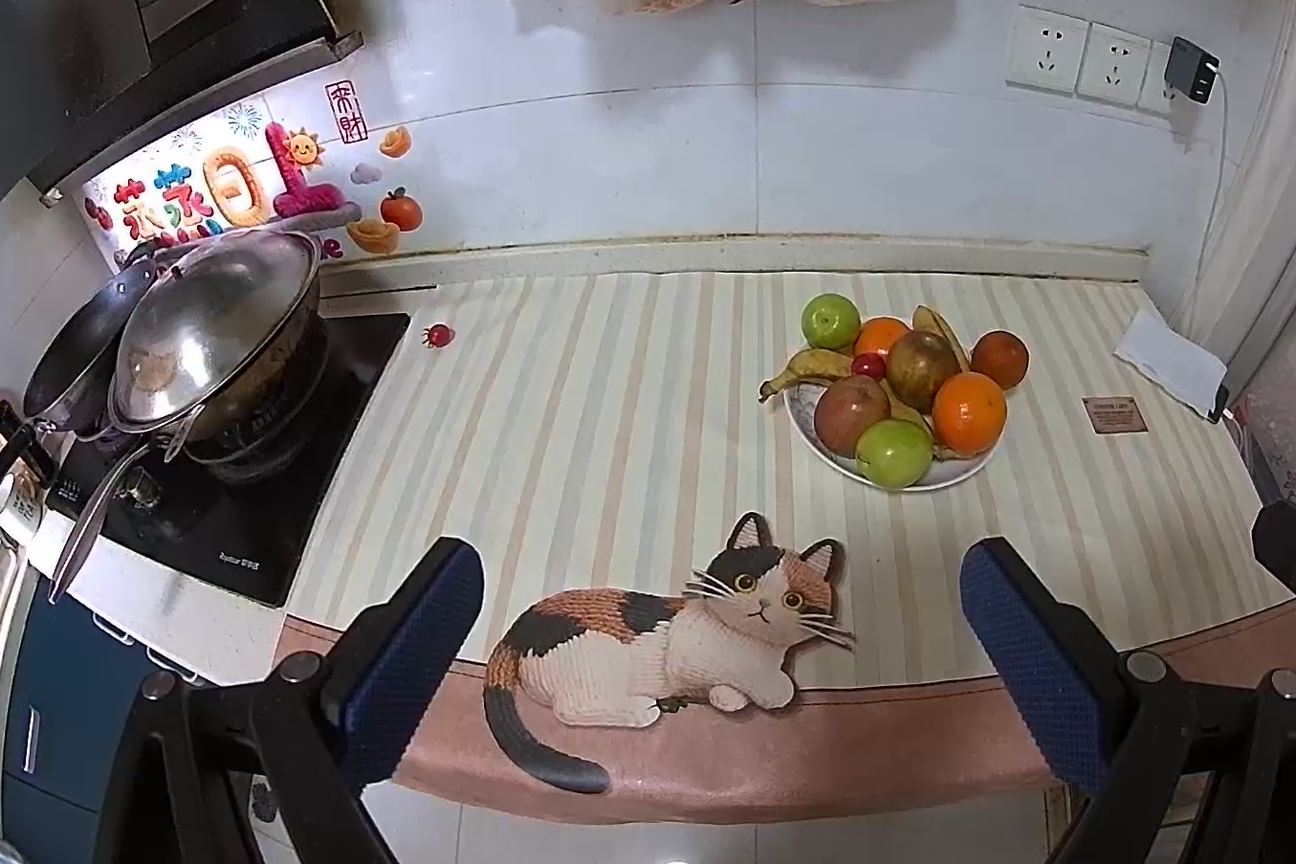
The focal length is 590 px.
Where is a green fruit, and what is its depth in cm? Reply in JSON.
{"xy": [828, 322], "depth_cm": 50.7}
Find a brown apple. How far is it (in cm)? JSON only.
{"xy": [918, 362], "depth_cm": 45.5}
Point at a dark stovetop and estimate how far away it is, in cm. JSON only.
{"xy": [238, 539], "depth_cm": 43.5}
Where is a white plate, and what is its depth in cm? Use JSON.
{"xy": [801, 400], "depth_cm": 51.9}
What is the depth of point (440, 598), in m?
0.09
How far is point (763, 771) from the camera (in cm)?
32.0
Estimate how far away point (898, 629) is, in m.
0.39
